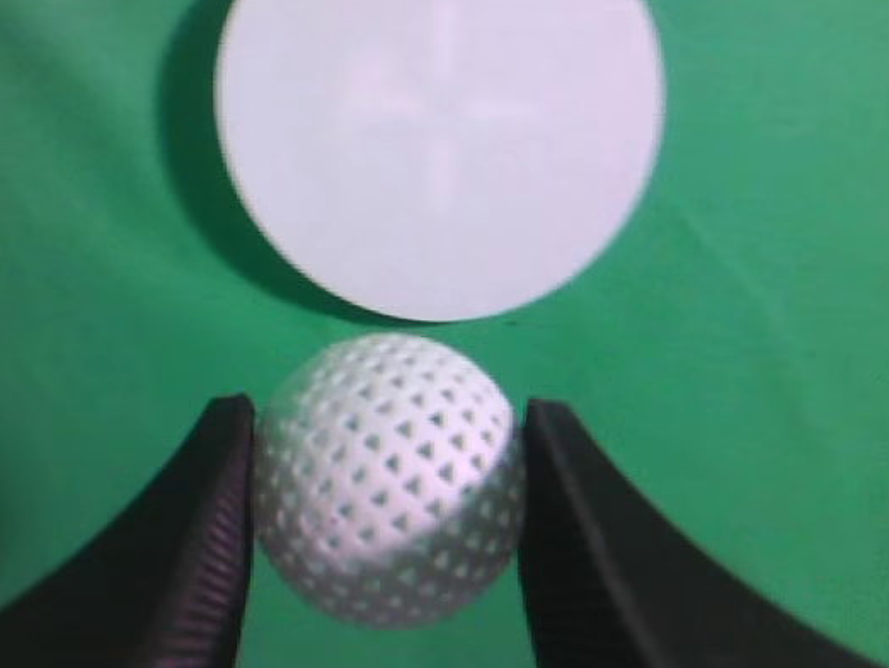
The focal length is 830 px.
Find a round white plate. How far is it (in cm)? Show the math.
Pixel: (441, 70)
Opposite edges: (217, 94), (663, 94)
Apparent size = 663 - 217 = 446 px
Physical size ~ 12.3 cm
Depth = focal length * physical size / apparent size = 830 * 12.3 / 446 = 22.9 cm
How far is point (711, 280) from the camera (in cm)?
23.8
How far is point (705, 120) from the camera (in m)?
0.233
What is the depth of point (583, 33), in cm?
22.9
